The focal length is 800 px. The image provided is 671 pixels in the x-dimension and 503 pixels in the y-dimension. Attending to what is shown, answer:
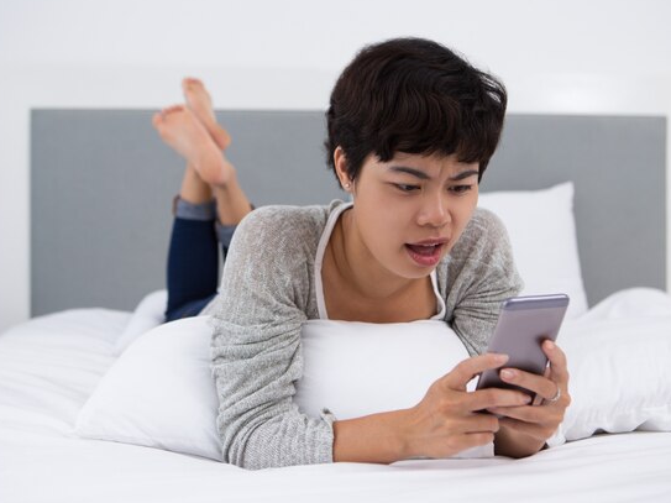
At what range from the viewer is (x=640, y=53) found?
266cm

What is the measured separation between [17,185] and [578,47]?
1853 millimetres

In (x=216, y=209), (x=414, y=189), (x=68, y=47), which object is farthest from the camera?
(x=68, y=47)

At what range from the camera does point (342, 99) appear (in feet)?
3.62

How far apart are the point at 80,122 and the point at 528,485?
1.98m

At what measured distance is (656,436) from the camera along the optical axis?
1.21 meters

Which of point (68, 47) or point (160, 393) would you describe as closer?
point (160, 393)

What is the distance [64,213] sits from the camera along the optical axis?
247 cm

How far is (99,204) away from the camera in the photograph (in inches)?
97.6

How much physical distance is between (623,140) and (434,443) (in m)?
1.92

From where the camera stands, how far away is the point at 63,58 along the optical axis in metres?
2.51

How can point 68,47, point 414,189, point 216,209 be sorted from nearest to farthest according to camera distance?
point 414,189
point 216,209
point 68,47

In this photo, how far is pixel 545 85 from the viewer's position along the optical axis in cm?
257

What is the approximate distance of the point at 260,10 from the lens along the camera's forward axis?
100 inches

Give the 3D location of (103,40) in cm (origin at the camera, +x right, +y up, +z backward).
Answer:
(-73, 66, -251)

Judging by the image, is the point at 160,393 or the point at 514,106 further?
the point at 514,106

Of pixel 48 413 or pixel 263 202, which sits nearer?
pixel 48 413

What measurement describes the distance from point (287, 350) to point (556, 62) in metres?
1.90

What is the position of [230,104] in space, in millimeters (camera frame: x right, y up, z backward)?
(-329, 460, -2495)

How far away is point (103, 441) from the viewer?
44.1 inches

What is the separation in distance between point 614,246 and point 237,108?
129 centimetres

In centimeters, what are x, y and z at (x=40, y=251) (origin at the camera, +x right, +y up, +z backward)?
(-92, 0, -248)

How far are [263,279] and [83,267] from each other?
153 centimetres
